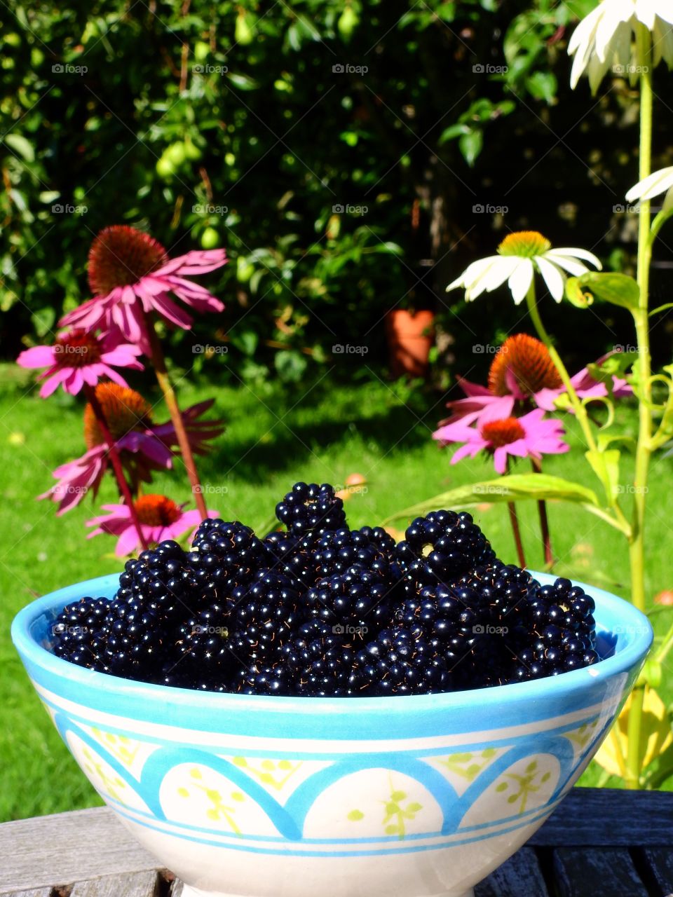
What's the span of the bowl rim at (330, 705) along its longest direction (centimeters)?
Maybe 14.2 centimeters.
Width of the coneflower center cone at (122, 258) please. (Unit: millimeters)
I'd say 33 millimeters.
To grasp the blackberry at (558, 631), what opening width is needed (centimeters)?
Approximately 1.8 centimeters.
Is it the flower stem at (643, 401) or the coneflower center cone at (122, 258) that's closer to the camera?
The closer one is the flower stem.
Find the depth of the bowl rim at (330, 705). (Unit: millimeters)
Looks like 325 millimeters.
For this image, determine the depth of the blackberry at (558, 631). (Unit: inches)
The depth is 14.4 inches.
